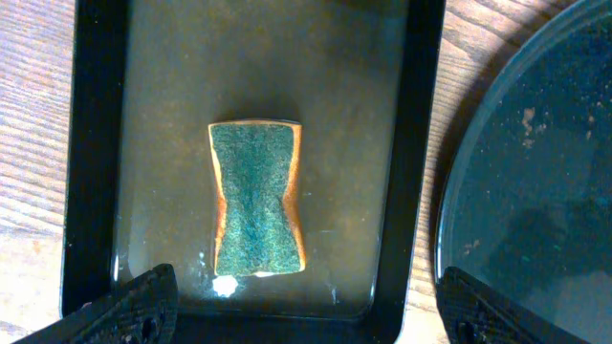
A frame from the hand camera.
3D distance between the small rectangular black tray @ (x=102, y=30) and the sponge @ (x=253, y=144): 10.2 centimeters
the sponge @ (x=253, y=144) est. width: 4.4 centimeters
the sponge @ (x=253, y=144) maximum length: 8.8 centimeters
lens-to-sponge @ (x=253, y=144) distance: 17.2 centimeters
